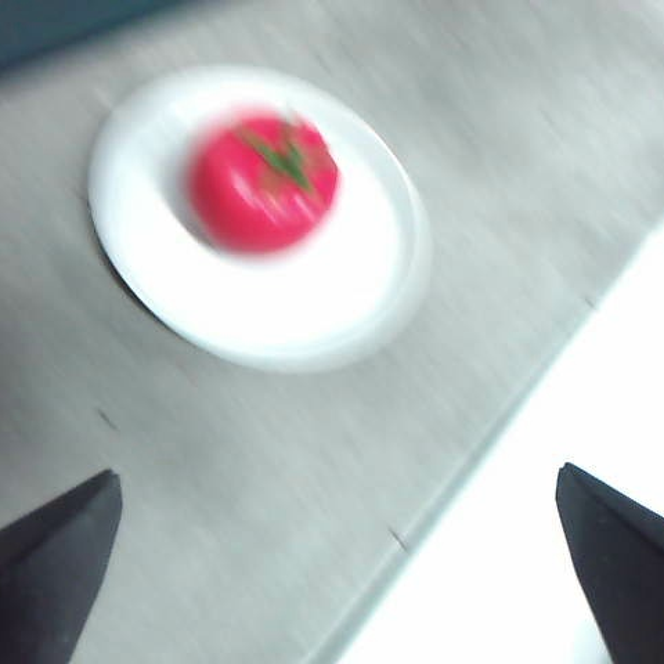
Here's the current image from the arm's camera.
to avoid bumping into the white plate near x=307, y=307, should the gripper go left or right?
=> Right.
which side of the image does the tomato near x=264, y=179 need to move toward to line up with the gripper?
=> Right.
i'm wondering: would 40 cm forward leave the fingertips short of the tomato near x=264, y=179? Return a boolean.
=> False
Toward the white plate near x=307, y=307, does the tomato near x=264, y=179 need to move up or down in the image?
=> Down.
